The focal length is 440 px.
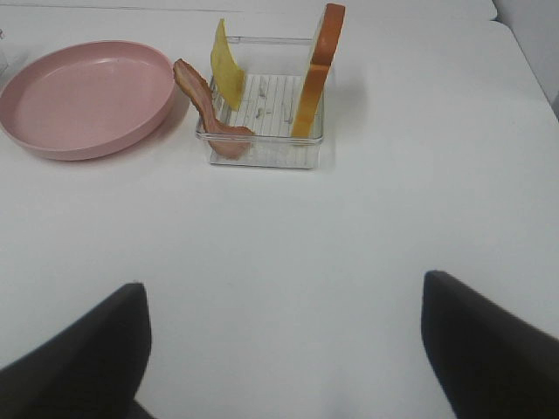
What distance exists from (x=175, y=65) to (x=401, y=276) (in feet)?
0.986

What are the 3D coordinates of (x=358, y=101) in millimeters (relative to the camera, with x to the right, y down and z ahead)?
(100, -115, 550)

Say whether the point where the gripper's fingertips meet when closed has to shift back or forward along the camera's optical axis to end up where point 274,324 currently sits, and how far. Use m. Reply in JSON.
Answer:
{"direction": "forward", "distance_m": 0.244}

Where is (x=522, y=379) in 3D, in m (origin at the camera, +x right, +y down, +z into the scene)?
(0.042, 0.032, 0.076)

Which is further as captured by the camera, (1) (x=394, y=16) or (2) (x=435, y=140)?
(1) (x=394, y=16)

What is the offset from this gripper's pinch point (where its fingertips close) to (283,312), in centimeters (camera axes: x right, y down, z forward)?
(0.3, 7.0, 25.0)

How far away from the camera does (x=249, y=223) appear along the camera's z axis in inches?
16.96

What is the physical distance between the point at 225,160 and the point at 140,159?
0.320 ft

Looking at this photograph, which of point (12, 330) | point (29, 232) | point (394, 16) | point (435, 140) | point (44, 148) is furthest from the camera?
point (394, 16)

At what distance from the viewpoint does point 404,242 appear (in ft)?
1.361

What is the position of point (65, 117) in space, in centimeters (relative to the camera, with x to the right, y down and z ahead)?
(-25.7, -9.1, 52.8)

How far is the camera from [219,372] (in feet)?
1.116

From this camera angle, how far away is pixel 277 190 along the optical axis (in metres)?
0.458

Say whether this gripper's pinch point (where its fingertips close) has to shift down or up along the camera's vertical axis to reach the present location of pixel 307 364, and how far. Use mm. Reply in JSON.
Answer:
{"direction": "down", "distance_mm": 103}

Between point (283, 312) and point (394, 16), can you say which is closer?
point (283, 312)

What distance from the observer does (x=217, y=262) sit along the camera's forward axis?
1.322 feet

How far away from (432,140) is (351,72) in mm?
156

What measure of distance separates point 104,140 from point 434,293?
1.528ft

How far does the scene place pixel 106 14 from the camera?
2.275ft

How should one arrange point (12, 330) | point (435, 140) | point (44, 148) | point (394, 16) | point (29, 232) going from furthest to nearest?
1. point (394, 16)
2. point (435, 140)
3. point (44, 148)
4. point (29, 232)
5. point (12, 330)

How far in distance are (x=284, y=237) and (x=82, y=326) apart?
0.332 metres

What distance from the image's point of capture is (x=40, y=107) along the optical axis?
53.7cm

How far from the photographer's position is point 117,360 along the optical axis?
9.8cm

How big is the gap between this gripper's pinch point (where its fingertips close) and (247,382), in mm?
244

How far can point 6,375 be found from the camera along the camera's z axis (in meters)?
0.075

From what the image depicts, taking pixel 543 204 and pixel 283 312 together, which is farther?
pixel 543 204

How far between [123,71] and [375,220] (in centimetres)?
38.7
